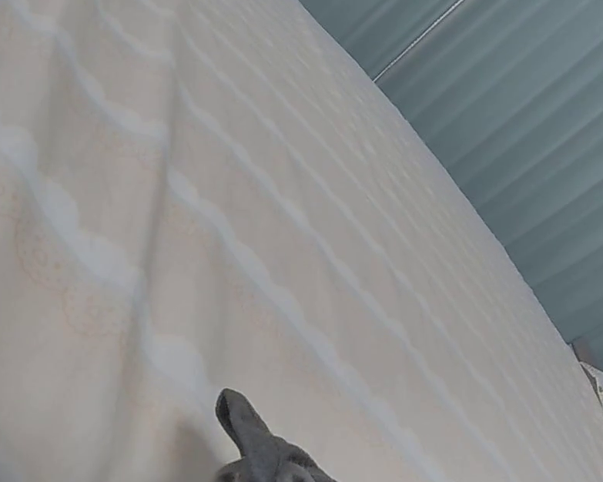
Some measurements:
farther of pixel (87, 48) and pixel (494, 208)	pixel (494, 208)
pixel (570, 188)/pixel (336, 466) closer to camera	pixel (336, 466)
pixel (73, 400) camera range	10 cm
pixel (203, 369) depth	15 cm
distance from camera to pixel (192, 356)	15 cm
